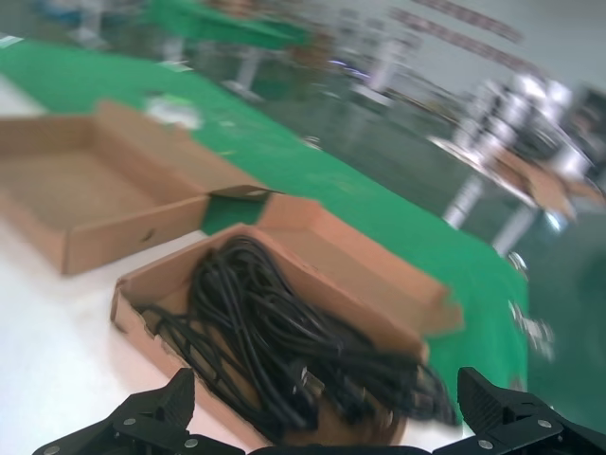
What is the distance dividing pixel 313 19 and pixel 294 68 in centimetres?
71.5

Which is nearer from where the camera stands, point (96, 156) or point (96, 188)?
point (96, 188)

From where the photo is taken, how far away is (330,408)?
13.11 inches

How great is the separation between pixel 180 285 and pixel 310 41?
5672mm

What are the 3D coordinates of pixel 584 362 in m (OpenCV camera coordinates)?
(1.419, 0.676, 1.859)

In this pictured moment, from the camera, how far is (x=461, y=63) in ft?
14.21

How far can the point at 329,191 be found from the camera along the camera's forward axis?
77.8cm

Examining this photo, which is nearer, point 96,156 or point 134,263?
point 134,263

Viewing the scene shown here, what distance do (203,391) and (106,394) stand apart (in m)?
0.08

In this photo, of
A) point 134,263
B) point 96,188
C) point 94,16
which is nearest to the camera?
point 134,263

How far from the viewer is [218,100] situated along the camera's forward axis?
100.7 cm

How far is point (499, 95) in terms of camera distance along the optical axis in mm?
1584

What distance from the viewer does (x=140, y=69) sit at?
99.2cm

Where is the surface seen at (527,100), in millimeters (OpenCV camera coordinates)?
(918, -527, 1511)

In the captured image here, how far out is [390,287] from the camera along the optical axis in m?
0.56

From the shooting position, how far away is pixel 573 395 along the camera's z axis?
159.4 cm

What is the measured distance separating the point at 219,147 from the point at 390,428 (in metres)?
0.62

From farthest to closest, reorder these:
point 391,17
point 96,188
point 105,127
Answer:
point 391,17, point 105,127, point 96,188

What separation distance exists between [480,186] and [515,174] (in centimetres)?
14.4

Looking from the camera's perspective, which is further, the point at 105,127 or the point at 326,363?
the point at 105,127

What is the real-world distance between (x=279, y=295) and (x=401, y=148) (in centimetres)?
385.6

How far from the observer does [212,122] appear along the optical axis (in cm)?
85.9

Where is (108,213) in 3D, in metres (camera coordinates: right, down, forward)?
(-0.241, -0.019, 0.452)
